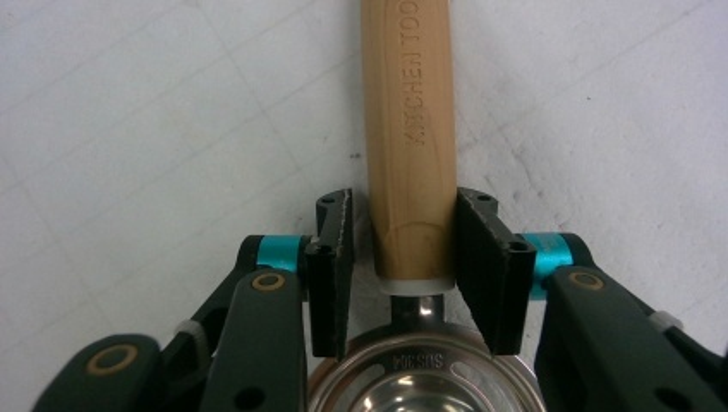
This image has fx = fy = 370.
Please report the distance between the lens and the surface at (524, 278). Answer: 6.8 centimeters
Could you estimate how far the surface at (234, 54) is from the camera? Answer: 10.3 centimeters
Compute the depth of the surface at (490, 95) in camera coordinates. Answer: 10.5 centimeters
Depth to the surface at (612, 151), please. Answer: 10.6 centimeters
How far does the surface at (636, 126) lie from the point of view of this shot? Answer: 10.6 centimeters
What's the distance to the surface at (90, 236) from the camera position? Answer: 10.3 centimeters
